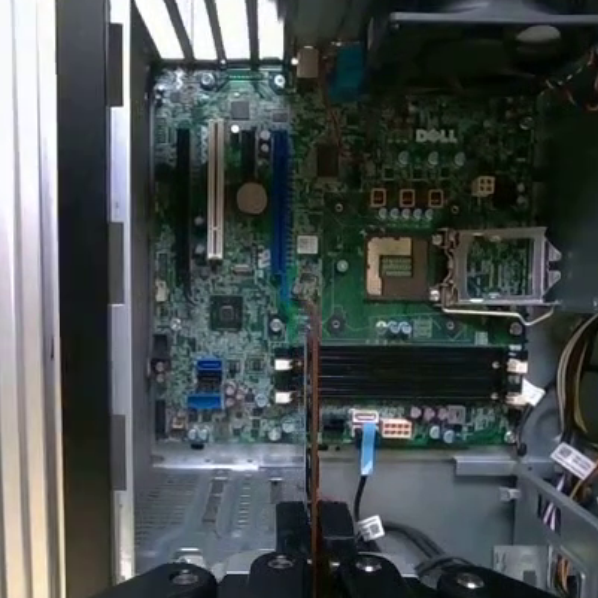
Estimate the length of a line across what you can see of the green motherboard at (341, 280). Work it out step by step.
Physical size: about 21.9 cm
Edges: (339, 441), (344, 103)
Apparent size = sqrt((344 - 339)^2 + (441 - 103)^2) = 338 px
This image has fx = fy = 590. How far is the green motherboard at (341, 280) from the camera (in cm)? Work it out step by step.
Distance = focal length * physical size / apparent size = 590 * 21.9 / 338 = 38.2 cm
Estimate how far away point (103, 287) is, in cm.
22.9
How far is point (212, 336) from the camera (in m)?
0.386
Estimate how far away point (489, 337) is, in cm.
38.6
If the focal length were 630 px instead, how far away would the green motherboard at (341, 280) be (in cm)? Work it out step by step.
Distance = focal length * physical size / apparent size = 630 * 21.9 / 338 = 40.8 cm
